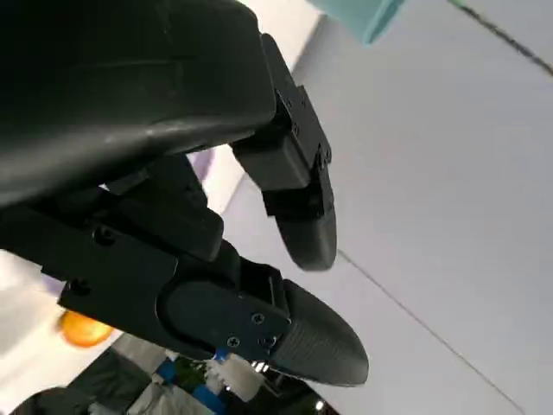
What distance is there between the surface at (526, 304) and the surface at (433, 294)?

11.4 centimeters

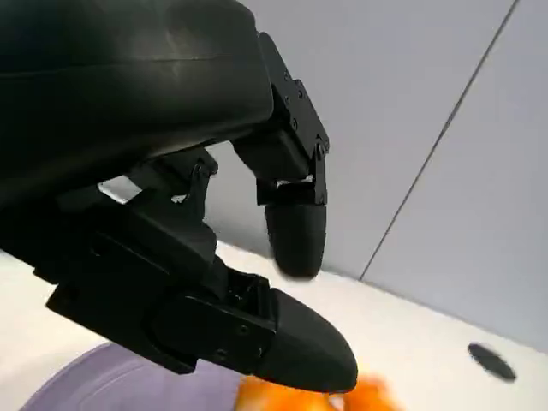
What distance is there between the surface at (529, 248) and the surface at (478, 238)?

5.4 centimeters

